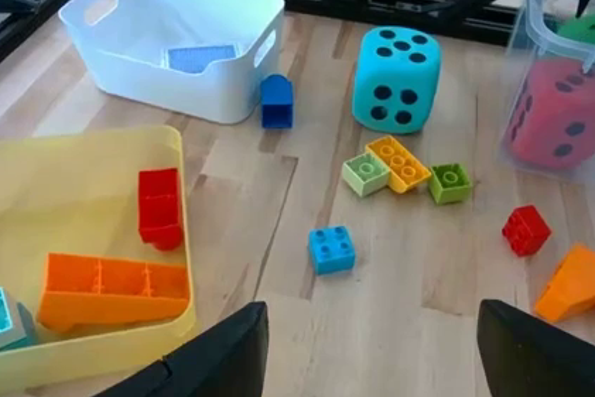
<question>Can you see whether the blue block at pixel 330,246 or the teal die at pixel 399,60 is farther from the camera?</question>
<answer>teal die</answer>
